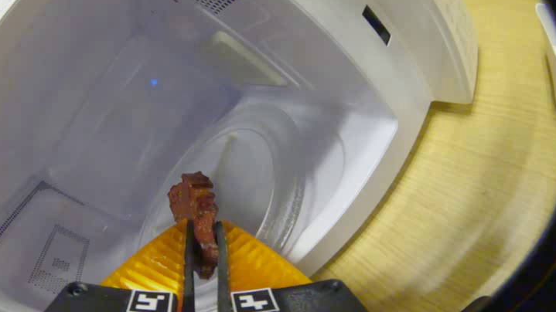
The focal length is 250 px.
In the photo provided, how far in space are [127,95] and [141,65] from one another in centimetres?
4.8

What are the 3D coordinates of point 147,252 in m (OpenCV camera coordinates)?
(-0.057, 0.053, 0.100)

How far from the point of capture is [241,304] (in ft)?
0.232

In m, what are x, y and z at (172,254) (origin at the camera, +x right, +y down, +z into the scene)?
(-0.045, 0.053, 0.103)

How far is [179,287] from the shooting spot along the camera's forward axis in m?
0.080

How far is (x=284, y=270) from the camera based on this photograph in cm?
10.0

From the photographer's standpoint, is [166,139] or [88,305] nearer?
[88,305]

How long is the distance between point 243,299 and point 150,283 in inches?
1.49

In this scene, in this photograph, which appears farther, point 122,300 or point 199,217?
point 199,217

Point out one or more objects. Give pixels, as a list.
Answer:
- wooden table (472, 191)
- glass turntable (256, 168)
- open microwave oven (418, 29)

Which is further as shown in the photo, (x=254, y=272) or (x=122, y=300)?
(x=254, y=272)

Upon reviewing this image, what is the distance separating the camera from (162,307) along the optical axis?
0.200 feet

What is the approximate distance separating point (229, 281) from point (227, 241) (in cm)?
3.5

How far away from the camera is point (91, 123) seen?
256mm

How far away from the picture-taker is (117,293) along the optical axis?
6.1 centimetres

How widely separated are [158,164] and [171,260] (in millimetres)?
252

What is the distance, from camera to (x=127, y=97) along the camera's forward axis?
0.899ft

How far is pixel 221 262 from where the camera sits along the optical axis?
102mm
